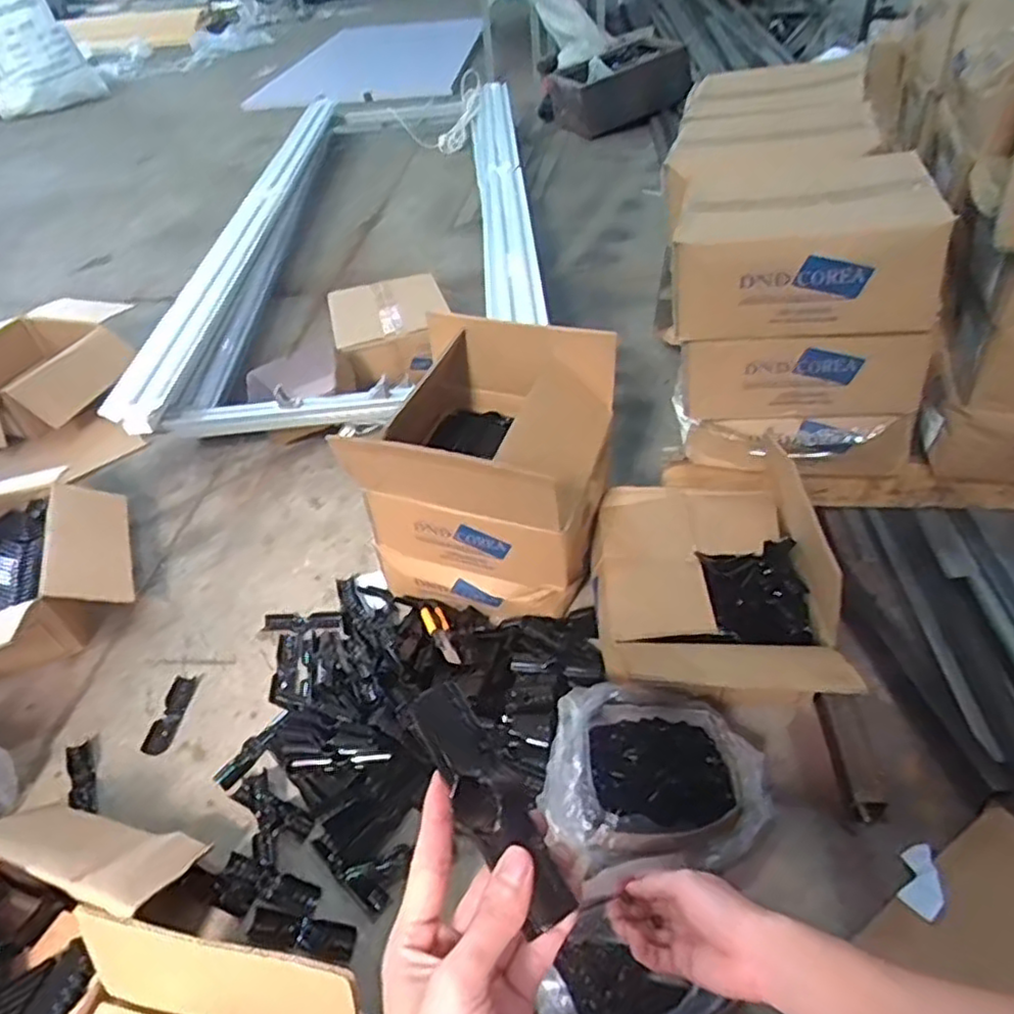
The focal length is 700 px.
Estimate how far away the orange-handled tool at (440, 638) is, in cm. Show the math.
Opposite edges: (426, 604), (456, 665)
True size across the view ≈ 10.3 cm
Size in the image = √((456 − 426)² + (665 − 604)²) = 68 px
Depth = focal length × true size ÷ size in the image = 700 × 10.3 ÷ 68 = 106.0 cm
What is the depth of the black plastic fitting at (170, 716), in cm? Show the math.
Opposite edges: (190, 677), (150, 756)
True size across the view ≈ 13.4 cm
Size in the image = √((190 − 150)² + (756 − 677)²) = 89 px
Depth = focal length × true size ÷ size in the image = 700 × 13.4 ÷ 89 = 105.4 cm
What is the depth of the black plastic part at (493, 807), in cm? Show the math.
Opposite edges: (417, 696), (567, 916)
True size across the view ≈ 13.9 cm
Size in the image = √((567 − 417)² + (916 − 696)²) = 266 px
Depth = focal length × true size ÷ size in the image = 700 × 13.9 ÷ 266 = 36.6 cm
